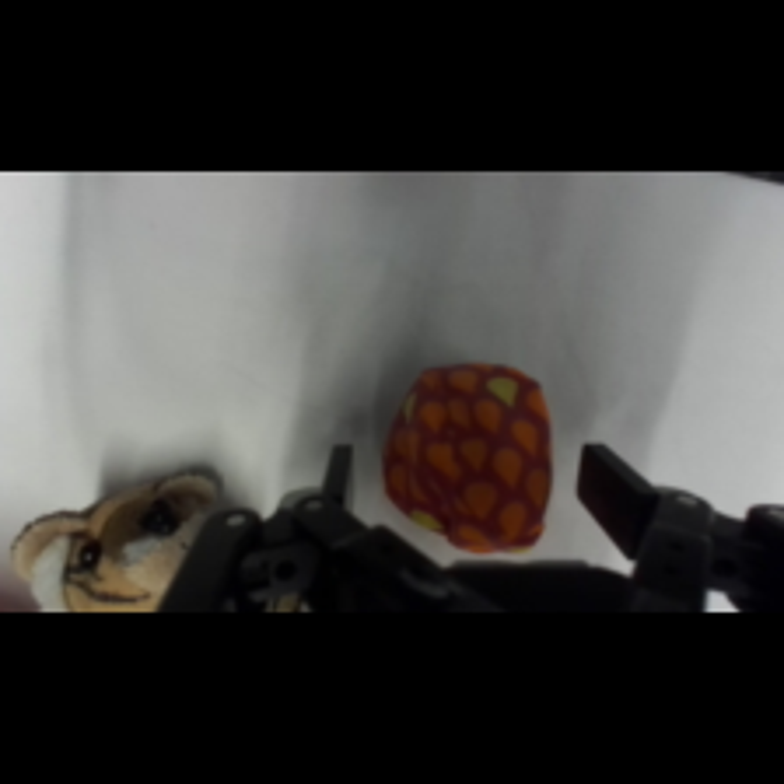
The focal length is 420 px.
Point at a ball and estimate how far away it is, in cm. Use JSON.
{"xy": [470, 453], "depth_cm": 13.9}
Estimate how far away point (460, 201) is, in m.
0.17
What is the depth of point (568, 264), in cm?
17.6
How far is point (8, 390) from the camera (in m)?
0.17
